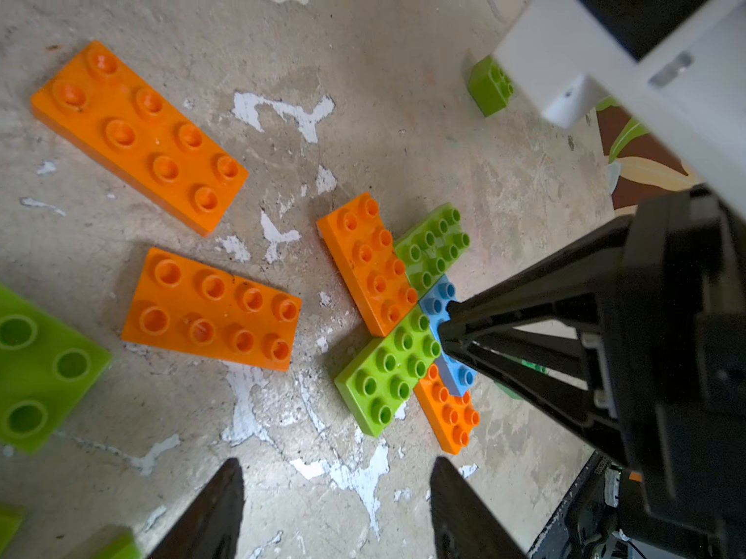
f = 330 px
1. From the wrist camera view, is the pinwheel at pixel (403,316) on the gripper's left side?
nope
